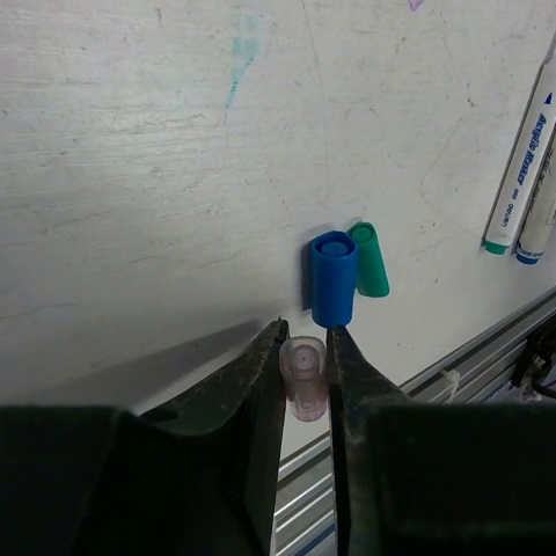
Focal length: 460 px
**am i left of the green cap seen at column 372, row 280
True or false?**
true

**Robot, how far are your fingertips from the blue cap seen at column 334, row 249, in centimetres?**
2.9 centimetres

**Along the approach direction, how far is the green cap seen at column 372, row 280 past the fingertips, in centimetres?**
2.6 centimetres

